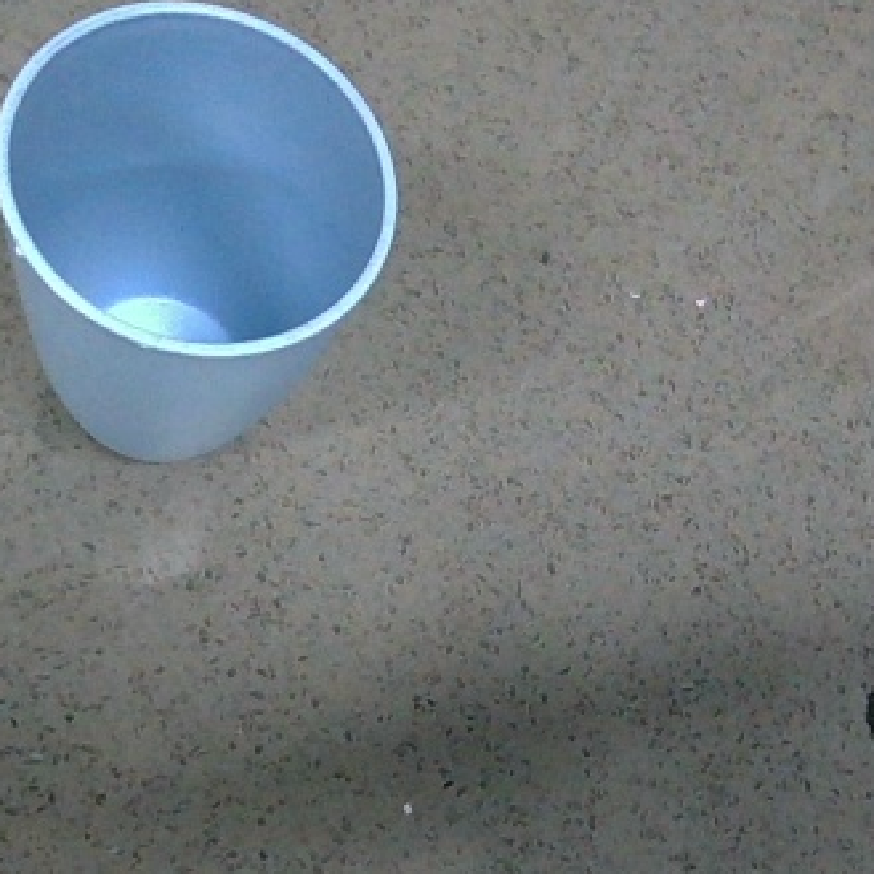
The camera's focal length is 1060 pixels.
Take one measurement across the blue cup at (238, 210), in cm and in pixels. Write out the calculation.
Physical size ≈ 7.7 cm
Opposite edges: (14, 267), (395, 172)
Apparent size = √((395 − 14)² + (267 − 172)²) = 393 px
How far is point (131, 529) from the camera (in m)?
0.28
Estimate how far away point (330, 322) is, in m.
0.20
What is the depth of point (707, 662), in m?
0.31
